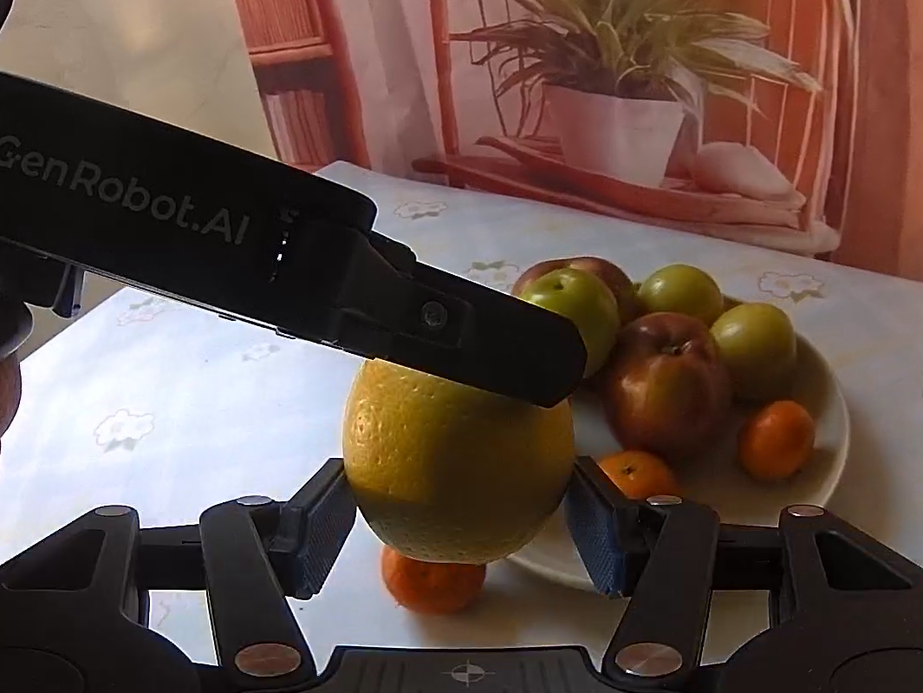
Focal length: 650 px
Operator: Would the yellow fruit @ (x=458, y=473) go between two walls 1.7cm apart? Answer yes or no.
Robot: No
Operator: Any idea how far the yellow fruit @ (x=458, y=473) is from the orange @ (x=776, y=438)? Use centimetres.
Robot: Approximately 18.4cm.
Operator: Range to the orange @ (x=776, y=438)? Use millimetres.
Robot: It's about 241mm away.
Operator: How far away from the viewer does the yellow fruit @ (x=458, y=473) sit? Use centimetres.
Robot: I'd say 11.2cm.
